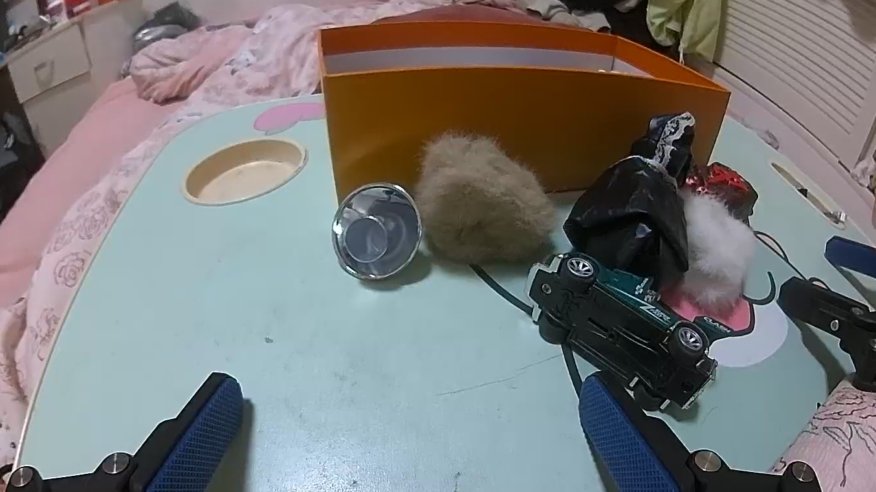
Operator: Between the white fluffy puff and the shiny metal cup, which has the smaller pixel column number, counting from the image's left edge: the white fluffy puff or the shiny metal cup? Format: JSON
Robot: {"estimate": "the shiny metal cup"}
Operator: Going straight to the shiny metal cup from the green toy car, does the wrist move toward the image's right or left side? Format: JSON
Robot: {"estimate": "left"}
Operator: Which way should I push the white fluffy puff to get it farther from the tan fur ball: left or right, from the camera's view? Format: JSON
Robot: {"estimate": "right"}
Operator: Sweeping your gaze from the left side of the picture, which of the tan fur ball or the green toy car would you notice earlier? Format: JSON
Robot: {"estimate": "the tan fur ball"}
